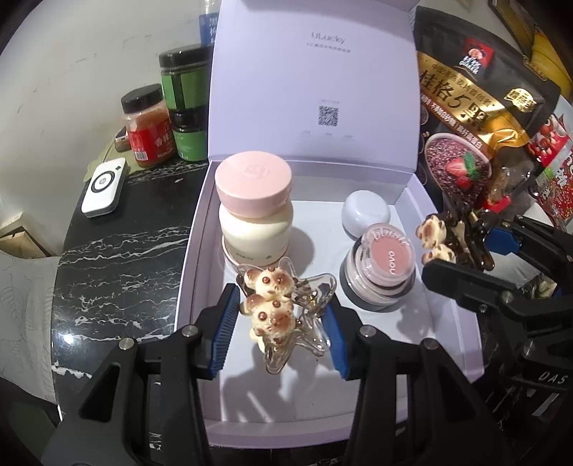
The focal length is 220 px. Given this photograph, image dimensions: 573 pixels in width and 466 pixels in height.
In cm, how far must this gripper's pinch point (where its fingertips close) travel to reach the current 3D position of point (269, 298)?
4.3

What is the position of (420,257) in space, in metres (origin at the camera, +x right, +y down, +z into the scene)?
(0.152, 0.029, 0.200)

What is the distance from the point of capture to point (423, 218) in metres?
0.20

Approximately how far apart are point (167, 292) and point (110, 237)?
0.360 ft

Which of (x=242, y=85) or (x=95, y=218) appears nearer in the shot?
(x=242, y=85)

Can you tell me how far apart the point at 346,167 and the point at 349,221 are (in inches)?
2.15

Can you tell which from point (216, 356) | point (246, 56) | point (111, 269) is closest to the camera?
point (216, 356)

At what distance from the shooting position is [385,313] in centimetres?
17.5

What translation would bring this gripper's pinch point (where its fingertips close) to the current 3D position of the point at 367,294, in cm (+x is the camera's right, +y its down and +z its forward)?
(7.1, 1.7, 3.0)

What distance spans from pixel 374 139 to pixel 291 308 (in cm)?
19.0

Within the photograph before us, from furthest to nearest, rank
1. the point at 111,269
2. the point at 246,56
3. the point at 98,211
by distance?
1. the point at 98,211
2. the point at 111,269
3. the point at 246,56

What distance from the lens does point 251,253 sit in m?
0.15

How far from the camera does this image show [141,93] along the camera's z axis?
19.9 centimetres

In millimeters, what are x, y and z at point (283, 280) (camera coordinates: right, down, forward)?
(2, 22, 94)

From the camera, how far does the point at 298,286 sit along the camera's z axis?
0.346 feet

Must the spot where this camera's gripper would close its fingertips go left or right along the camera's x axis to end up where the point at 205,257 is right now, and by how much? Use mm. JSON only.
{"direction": "left", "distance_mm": 60}

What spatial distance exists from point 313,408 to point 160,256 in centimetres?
19.6

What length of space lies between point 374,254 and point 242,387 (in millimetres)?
147

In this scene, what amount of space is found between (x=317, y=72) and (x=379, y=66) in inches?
2.79

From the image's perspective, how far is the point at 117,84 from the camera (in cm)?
24.3

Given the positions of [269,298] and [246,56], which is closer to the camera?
[269,298]

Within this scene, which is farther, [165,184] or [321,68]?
[165,184]

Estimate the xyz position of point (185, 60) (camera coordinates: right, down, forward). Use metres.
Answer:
(-0.098, -0.177, 0.164)

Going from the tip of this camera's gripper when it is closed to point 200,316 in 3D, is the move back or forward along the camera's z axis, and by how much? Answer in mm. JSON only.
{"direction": "back", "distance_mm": 45}

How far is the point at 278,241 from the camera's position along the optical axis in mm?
153

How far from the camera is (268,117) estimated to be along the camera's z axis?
7.23 inches

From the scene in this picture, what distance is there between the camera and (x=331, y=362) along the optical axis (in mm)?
149
